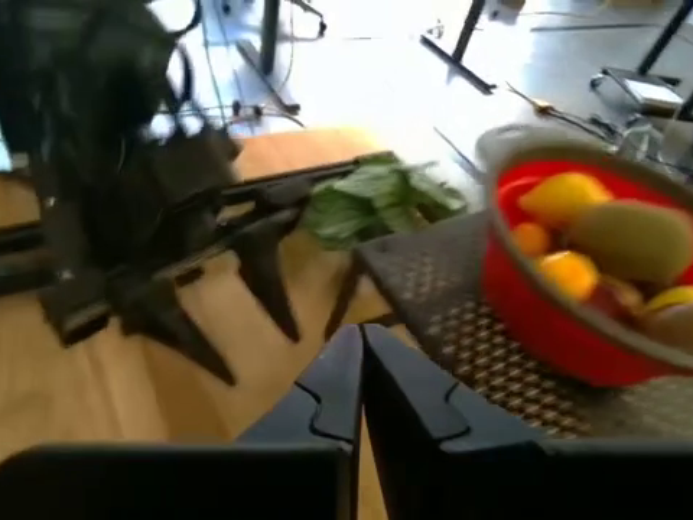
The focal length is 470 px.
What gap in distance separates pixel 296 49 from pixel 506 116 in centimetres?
127.9

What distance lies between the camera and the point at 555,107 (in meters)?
2.916

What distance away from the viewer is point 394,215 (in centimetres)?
41.2

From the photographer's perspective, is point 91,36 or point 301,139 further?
point 301,139

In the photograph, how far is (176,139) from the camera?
0.801ft

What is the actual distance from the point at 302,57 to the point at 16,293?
102.48 inches

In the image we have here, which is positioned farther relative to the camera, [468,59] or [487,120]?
[468,59]

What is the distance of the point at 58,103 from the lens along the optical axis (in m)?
0.248

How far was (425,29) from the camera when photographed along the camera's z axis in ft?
11.108

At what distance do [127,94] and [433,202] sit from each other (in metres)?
0.265

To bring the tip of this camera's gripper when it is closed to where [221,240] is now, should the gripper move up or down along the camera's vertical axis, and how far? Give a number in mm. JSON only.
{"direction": "up", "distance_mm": 32}

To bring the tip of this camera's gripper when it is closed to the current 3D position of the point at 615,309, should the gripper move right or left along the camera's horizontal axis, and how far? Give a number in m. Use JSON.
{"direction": "right", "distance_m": 0.158}

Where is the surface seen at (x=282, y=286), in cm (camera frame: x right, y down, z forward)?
(-4.4, 1.8, 31.7)

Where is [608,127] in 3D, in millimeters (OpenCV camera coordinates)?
(1559, -788, 2862)

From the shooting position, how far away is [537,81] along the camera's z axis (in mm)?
3130

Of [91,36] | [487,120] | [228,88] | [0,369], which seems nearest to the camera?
[91,36]

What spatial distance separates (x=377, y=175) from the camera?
437 millimetres

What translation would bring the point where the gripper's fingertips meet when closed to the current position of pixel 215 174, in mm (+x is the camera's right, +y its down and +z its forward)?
(-76, -66, 143)

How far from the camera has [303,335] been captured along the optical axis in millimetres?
458

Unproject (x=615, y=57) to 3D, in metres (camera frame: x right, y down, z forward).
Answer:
(2.102, -1.589, 3.752)

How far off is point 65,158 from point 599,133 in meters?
3.061

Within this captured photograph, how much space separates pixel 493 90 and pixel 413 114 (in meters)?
0.719

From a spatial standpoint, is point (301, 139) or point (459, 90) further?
point (459, 90)

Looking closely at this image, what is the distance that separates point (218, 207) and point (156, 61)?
90mm

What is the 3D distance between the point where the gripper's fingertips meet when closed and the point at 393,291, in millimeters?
228

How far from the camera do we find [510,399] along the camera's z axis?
29.8cm

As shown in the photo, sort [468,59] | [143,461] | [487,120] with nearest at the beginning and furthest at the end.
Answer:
[143,461] → [487,120] → [468,59]
